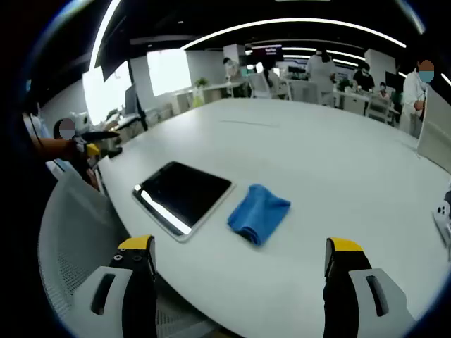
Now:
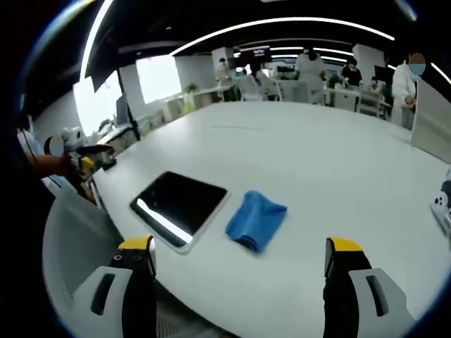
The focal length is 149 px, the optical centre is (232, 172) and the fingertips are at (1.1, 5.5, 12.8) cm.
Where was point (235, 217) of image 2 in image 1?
[238, 209]
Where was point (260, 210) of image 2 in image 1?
[263, 204]
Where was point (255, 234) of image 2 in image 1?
[257, 226]
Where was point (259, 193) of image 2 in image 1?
[264, 187]
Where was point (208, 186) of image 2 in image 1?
[213, 177]
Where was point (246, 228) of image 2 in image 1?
[248, 220]
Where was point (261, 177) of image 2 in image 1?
[266, 171]
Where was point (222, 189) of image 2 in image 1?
[226, 181]
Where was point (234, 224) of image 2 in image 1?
[236, 216]
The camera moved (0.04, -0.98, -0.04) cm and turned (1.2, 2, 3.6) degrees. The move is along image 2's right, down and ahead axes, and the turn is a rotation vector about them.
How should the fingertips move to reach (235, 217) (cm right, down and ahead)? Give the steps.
Match in image 1: (238, 209)
Lens distortion: small
With the camera's turn undone = (238, 209) rotated by (-1.2, -2, -3.6) degrees = (235, 212)
Disparity in y = 212 - 217 = -5 px, too small to triangulate
Depth: about 24.2 cm
Right of the camera: about 0.6 cm
Down from the camera: about 7.5 cm
Offset = (right, down, depth) - fingertips = (0.6, 7.5, 24.2) - (1.1, 5.5, 12.8) = (-0.5, 2.0, 11.4) cm
If I closed now, would that point be between the fingertips? no
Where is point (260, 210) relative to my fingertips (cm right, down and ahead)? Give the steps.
Match in image 1: (263, 204)
Lens distortion: small
With the camera's turn undone = (263, 204) rotated by (-1.2, -2, -3.6) degrees = (260, 205)
Disparity in y = 205 - 210 = -5 px, too small to triangulate
Depth: about 23.6 cm
Right of the camera: about 4.6 cm
Down from the camera: about 6.3 cm
Offset = (right, down, depth) - fingertips = (4.6, 6.3, 23.6) - (1.1, 5.5, 12.8) = (3.5, 0.8, 10.8) cm
If I closed now, would that point be between the fingertips? no
